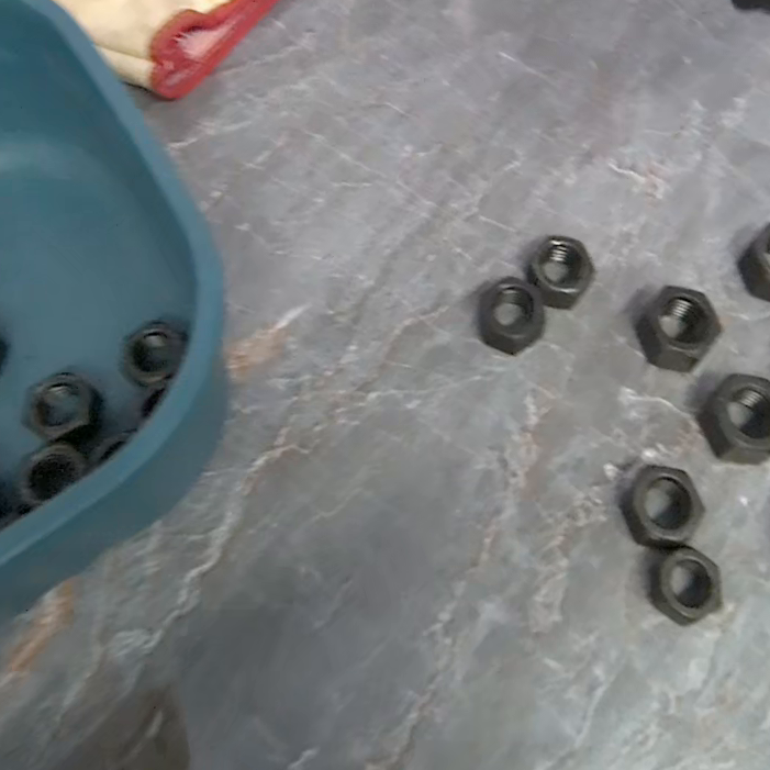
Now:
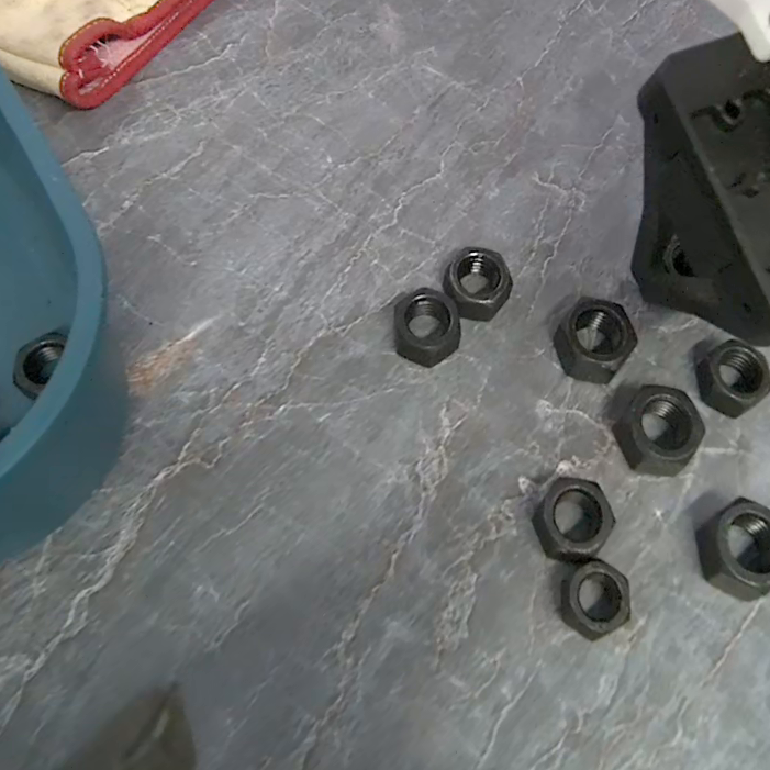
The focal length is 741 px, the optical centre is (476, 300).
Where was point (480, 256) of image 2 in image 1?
[561, 244]
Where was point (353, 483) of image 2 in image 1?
[444, 469]
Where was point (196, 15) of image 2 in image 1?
[273, 4]
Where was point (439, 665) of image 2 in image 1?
[534, 646]
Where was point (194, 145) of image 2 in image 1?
[277, 135]
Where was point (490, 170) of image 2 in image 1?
[567, 157]
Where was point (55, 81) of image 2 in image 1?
[144, 73]
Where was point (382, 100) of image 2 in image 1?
[458, 87]
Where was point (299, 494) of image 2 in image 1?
[393, 479]
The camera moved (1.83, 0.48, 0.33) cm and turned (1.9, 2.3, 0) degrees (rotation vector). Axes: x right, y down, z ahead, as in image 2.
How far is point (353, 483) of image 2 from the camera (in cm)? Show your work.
Same point in image 1: (444, 469)
Lens distortion: small, but non-square pixels can throw off triangulation
Estimated depth ≈ 22.2 cm
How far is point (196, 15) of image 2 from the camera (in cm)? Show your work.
Same point in image 1: (273, 4)
Lens distortion: small, but non-square pixels can throw off triangulation
Estimated depth ≈ 30.1 cm
